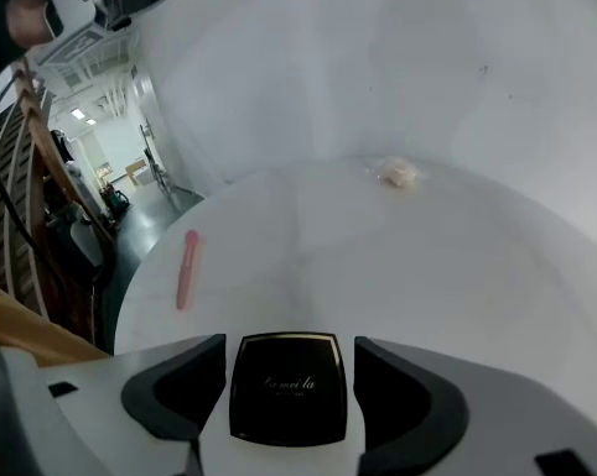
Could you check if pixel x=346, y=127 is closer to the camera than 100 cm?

Yep

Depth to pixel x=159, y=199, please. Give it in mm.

2513 mm

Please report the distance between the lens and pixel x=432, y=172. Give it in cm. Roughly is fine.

34 cm

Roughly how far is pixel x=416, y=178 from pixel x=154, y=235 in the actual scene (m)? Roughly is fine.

2.32 m

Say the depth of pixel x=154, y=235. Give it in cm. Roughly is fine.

176 cm

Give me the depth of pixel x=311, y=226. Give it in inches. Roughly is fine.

10 in

